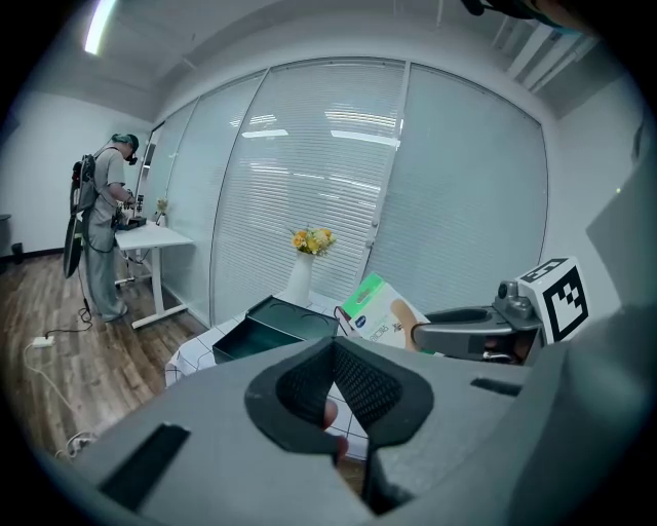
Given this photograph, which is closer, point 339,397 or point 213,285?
point 339,397

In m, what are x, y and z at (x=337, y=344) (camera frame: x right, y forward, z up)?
(0.005, 0.094, -0.054)

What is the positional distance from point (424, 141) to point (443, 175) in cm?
21.4

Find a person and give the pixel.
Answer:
(102, 240)

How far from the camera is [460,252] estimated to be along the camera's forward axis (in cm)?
65.4

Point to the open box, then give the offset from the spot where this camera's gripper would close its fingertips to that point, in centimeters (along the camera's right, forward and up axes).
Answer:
[269, 328], offset (-16.2, 25.5, -11.5)

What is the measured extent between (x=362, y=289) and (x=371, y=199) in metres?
0.661

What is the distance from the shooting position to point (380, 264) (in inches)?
30.17

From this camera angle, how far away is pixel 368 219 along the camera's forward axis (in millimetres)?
750

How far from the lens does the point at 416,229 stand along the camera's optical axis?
0.700 metres

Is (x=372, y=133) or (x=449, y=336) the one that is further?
(x=372, y=133)

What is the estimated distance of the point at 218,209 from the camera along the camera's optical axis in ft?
3.236

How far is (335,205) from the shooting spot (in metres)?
0.784

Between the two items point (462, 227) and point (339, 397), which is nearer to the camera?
point (339, 397)

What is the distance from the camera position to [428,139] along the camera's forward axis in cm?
61.5

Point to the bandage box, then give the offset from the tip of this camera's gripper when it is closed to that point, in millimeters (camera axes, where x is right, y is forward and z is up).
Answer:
(383, 313), offset (56, 64, -8)

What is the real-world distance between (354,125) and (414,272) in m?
0.864

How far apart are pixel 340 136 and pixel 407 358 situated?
996mm

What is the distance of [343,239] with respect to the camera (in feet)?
2.607

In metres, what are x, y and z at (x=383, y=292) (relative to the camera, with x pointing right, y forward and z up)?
(0.065, 0.181, -0.036)
